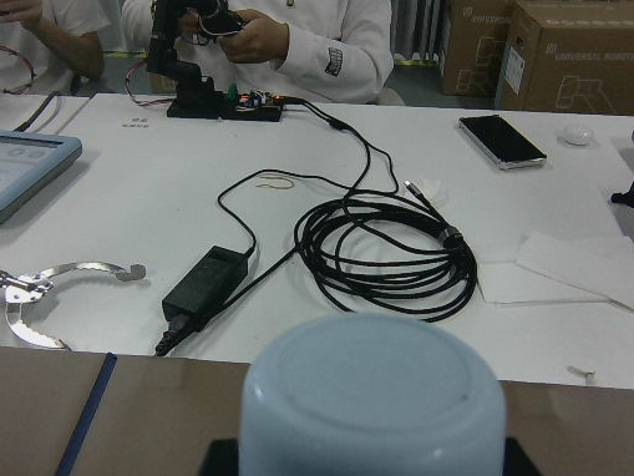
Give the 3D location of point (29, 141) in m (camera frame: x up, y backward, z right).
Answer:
(0.144, -0.873, -0.430)

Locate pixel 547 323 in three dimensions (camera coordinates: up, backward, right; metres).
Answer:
(-0.092, -0.621, 0.248)

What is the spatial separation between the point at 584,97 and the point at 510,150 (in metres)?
1.791

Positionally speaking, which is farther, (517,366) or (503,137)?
(503,137)

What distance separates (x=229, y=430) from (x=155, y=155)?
58.4 centimetres

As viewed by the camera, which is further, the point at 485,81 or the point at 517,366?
the point at 485,81

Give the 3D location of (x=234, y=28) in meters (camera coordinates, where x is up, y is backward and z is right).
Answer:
(0.397, -1.112, -0.156)

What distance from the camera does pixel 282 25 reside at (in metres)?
1.190

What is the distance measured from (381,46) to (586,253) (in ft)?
2.565

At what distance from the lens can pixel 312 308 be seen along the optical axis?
0.636 meters

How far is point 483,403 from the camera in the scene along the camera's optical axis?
0.115 m

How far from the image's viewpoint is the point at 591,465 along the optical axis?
40.4cm

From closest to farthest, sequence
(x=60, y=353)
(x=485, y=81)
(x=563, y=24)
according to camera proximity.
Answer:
1. (x=60, y=353)
2. (x=563, y=24)
3. (x=485, y=81)

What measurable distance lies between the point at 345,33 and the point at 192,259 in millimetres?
808

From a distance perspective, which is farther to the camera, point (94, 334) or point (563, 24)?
point (563, 24)

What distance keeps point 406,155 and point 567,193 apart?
0.794 feet

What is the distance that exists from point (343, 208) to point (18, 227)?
16.62 inches

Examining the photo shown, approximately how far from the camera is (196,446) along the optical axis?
16.28 inches

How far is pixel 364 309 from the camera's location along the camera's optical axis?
63.1 cm

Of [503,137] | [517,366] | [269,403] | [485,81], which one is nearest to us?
[269,403]

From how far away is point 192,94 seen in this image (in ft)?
3.324

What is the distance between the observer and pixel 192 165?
0.884 meters

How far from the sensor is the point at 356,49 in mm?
1278
